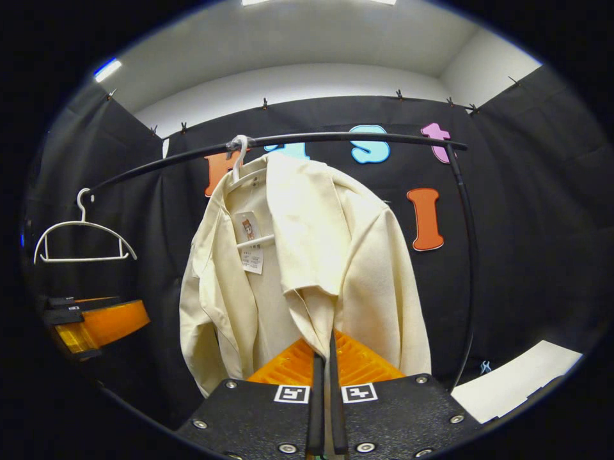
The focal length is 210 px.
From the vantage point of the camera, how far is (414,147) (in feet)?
2.87

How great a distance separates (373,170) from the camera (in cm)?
90.2

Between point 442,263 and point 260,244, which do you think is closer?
point 260,244

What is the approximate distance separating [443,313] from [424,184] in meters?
0.73

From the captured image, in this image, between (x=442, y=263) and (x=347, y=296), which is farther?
(x=442, y=263)

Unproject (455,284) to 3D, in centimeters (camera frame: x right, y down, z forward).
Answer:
(72.0, 30.2, 76.9)

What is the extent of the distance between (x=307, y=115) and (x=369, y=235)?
1118mm

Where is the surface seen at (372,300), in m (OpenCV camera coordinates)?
(0.053, 0.066, 0.152)

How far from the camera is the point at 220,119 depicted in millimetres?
1054

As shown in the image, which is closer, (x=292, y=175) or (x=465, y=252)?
(x=292, y=175)

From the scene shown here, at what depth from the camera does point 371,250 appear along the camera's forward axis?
0.520 feet

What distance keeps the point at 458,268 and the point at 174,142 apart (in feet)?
6.32

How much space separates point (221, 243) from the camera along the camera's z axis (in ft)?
0.96

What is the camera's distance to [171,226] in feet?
3.26

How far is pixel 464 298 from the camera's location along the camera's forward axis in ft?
2.44

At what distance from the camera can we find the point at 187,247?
1.00 m

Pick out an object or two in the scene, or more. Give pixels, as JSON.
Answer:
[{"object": "jacket", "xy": [307, 255]}]

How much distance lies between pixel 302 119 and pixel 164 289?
129.6 centimetres
